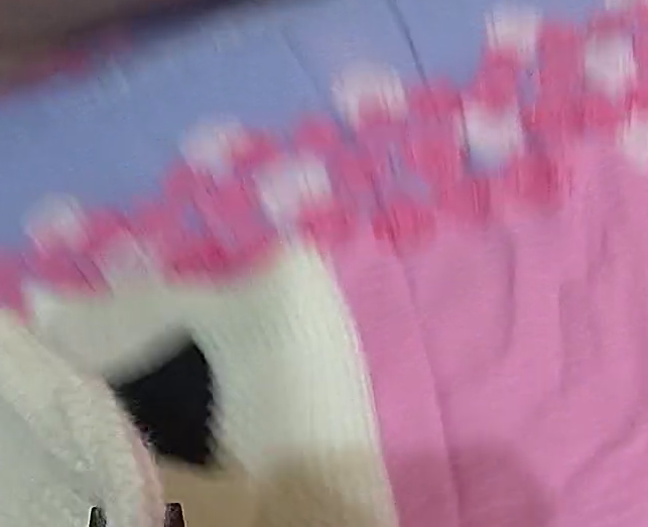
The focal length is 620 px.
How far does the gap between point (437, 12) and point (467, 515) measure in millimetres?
298

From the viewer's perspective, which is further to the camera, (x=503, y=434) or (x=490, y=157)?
(x=490, y=157)

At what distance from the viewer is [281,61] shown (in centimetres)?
37.8

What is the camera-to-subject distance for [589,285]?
0.234 meters

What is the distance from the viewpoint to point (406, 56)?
0.349 m

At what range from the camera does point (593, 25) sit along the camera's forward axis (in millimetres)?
333

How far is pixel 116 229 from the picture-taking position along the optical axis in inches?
12.61

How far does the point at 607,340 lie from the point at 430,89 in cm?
16.8

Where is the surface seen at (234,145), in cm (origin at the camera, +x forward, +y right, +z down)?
(34.0, -4.7, -6.5)

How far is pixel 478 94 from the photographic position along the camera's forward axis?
0.318 meters

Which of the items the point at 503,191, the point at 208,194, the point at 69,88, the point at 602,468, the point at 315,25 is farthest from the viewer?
the point at 69,88

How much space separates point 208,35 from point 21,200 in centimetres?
18.6

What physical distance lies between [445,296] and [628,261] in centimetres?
8.1

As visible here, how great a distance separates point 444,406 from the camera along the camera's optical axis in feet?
0.711

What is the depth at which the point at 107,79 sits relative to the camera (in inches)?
17.58

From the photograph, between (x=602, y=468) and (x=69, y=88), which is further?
(x=69, y=88)

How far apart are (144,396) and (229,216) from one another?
0.107 meters

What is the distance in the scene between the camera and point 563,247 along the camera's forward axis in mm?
247

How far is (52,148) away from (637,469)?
0.388 metres

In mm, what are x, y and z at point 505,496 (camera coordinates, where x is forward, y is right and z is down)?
(192, 64, 72)

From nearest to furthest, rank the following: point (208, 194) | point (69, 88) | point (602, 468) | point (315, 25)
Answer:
point (602, 468), point (208, 194), point (315, 25), point (69, 88)

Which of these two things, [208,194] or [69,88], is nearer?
[208,194]

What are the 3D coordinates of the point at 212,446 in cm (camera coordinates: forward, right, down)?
(20.9, -3.8, 6.4)
